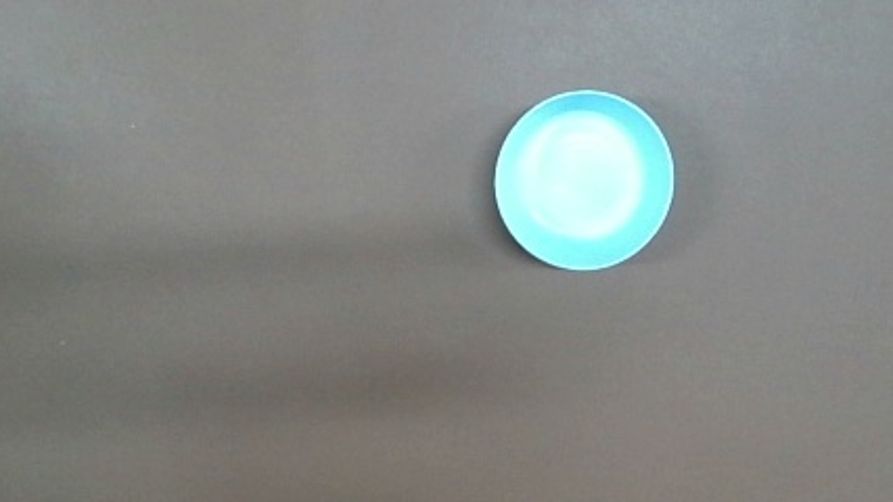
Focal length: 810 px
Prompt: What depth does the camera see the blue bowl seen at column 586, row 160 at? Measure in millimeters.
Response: Looking through the camera, the blue bowl seen at column 586, row 160 is about 579 millimeters away.

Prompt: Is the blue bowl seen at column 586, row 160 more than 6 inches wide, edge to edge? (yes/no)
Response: No.

